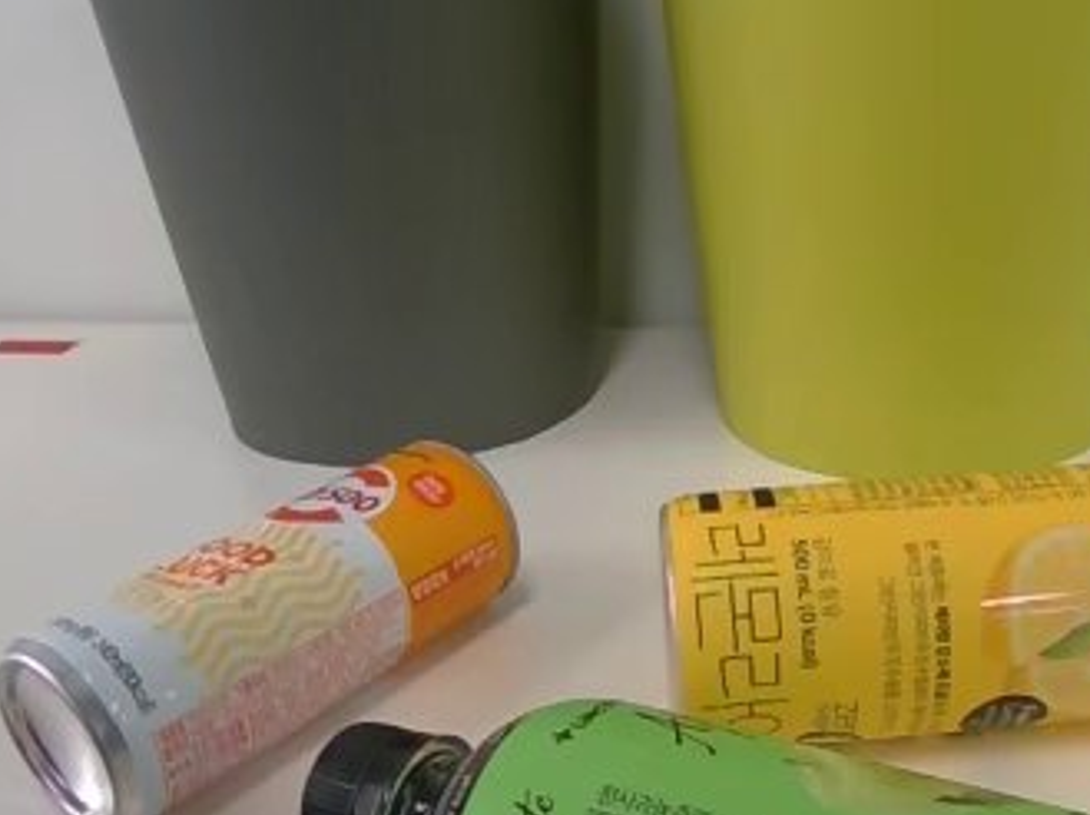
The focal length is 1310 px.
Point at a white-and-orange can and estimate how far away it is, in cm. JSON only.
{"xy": [170, 680], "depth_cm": 29.5}
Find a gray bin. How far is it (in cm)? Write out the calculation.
Location: (366, 101)
Opposite edges: (137, 133), (593, 114)
Apparent size = sqrt((593 - 137)**2 + (133 - 114)**2) = 456 px
Physical size ~ 16.4 cm
Distance = focal length * physical size / apparent size = 1310 * 16.4 / 456 = 47.1 cm
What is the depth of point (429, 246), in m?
0.464
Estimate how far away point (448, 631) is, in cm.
38.9
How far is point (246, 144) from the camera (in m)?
0.438
